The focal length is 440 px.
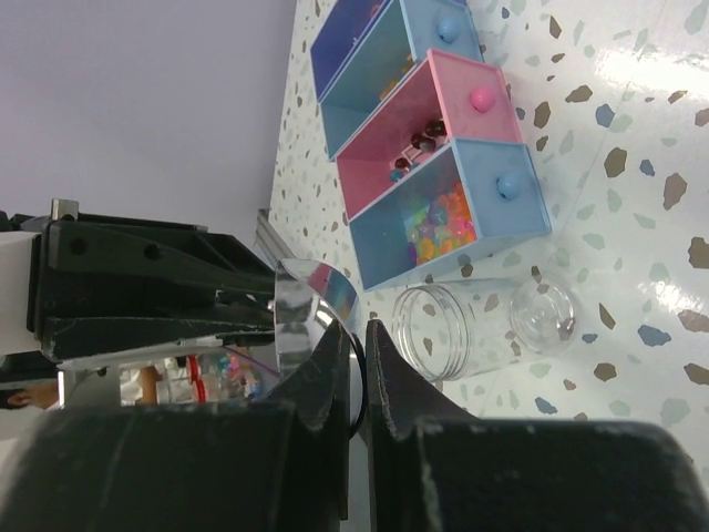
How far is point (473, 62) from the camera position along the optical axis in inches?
13.37

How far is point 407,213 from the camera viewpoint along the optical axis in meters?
0.441

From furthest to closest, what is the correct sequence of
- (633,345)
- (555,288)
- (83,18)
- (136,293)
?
1. (83,18)
2. (555,288)
3. (633,345)
4. (136,293)

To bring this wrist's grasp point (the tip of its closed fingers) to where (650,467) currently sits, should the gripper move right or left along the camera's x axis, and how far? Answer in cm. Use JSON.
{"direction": "right", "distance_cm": 2.2}

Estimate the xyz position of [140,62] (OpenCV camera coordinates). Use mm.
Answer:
(-345, -325, 666)

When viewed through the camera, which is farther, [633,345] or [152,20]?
[152,20]

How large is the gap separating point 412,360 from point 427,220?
0.179 m

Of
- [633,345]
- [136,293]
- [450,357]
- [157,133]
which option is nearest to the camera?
[136,293]

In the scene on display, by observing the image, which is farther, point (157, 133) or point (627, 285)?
point (157, 133)

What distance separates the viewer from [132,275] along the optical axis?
0.727ft

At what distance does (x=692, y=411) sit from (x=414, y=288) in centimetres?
17.7

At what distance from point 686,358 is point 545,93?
20.4 cm

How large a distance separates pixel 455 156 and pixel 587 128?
9.3cm

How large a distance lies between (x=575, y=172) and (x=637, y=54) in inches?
3.06

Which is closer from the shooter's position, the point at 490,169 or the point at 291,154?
the point at 490,169

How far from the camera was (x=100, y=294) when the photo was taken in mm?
221

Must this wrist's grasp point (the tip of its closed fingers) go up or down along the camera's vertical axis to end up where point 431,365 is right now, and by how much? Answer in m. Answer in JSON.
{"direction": "down", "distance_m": 0.039}

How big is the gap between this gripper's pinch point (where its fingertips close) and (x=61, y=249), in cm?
15.0

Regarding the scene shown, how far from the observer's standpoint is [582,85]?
29.8cm

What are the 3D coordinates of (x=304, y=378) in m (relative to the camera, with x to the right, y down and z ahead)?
(-0.012, 0.022, 0.090)

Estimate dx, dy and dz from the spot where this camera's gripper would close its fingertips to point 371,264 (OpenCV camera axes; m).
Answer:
(0.010, -0.026, 0.283)

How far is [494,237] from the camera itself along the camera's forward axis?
0.293 meters

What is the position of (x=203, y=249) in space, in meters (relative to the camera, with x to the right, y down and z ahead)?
(-0.094, -0.013, 0.256)

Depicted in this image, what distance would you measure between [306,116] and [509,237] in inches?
18.83

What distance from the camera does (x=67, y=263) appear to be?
0.203 meters

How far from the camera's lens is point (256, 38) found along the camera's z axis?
0.720 meters

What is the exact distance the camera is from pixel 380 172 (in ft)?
1.567
